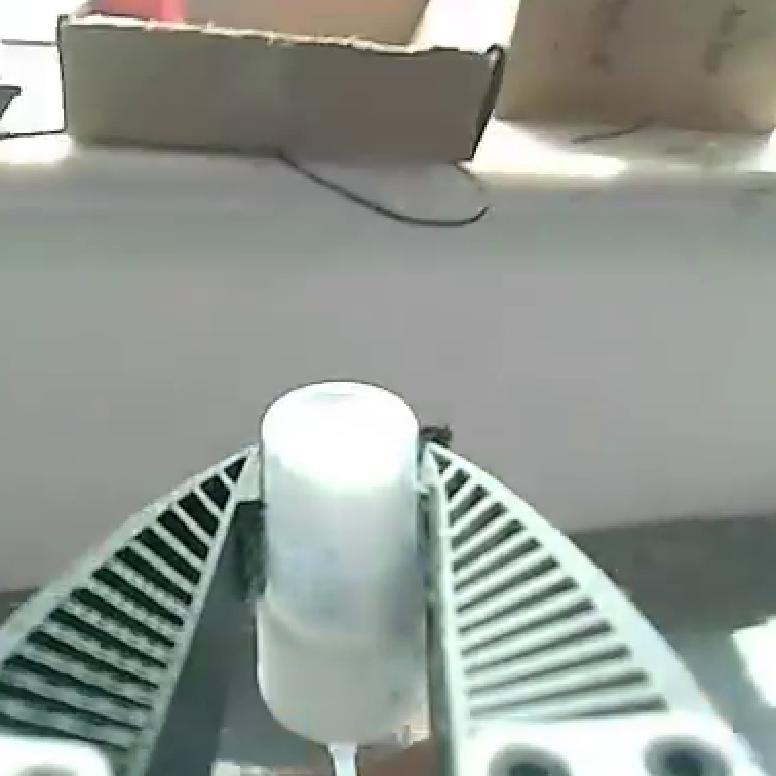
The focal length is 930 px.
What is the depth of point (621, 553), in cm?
64.2
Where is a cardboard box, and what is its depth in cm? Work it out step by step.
Location: (267, 70)
Edge pixels: (61, 60), (493, 81)
Size in pixels = √((493 − 61)² + (81 − 60)²) = 433 px
Physical size ≈ 22.1 cm
Depth = focal length × physical size ÷ size in pixels = 930 × 22.1 ÷ 433 = 47.5 cm
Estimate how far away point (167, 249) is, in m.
0.467
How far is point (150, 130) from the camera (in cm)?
47.7
